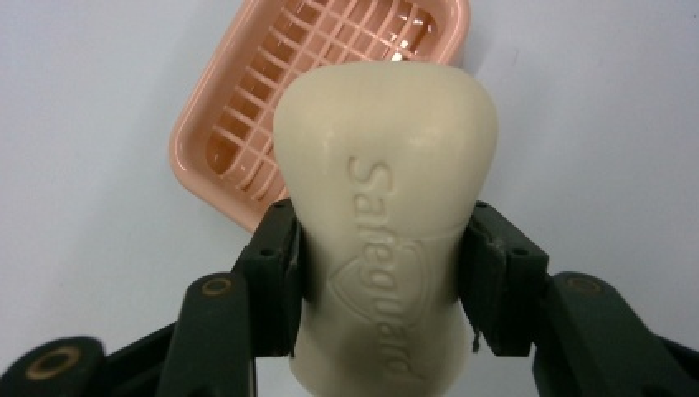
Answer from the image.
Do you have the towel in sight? no
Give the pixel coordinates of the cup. I'd need a view that shows the cup, and this one doesn't.
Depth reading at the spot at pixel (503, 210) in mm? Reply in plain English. 155 mm.
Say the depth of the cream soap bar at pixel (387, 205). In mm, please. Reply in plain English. Roughly 73 mm from the viewpoint.
